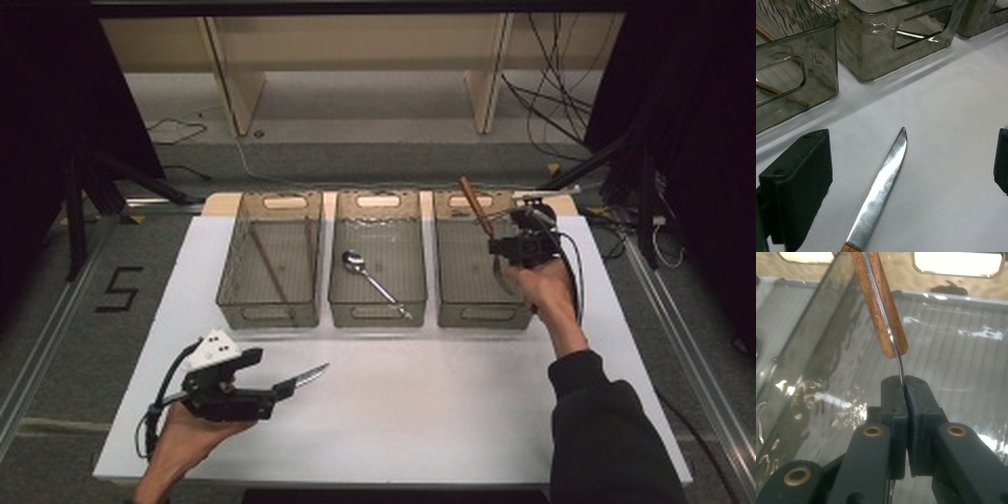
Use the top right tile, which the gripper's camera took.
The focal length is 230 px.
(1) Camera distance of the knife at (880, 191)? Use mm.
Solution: Looks like 172 millimeters.
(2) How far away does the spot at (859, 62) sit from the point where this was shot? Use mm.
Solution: Around 225 millimeters.
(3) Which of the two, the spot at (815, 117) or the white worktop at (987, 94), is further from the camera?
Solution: The white worktop at (987, 94).
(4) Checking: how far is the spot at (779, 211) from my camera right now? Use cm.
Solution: The camera is 6.7 centimeters from the spot at (779, 211).
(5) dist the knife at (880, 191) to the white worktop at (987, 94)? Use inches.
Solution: Roughly 6.6 inches in a straight line.
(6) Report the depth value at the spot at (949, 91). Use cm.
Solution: About 25.0 centimeters.
